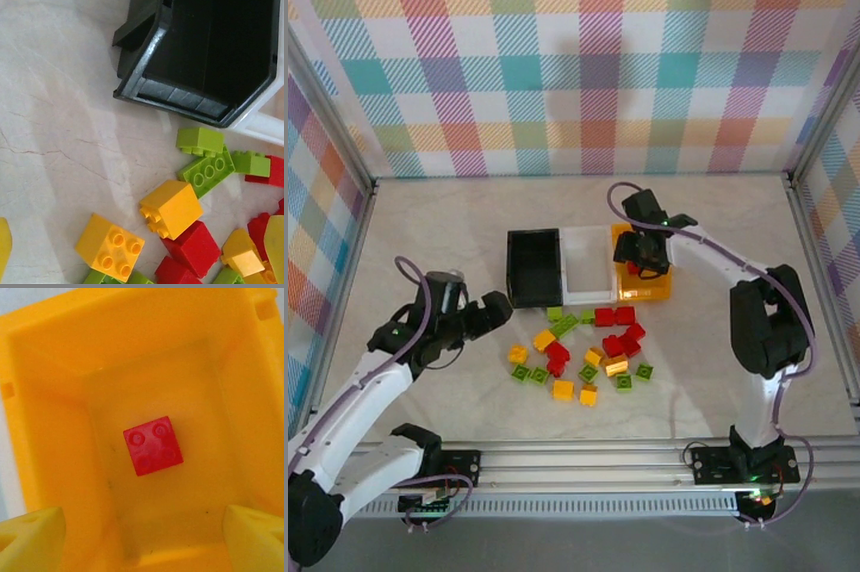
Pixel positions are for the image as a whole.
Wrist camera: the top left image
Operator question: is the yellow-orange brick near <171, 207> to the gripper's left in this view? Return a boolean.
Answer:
False
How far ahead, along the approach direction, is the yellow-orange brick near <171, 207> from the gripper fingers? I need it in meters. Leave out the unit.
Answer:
0.10
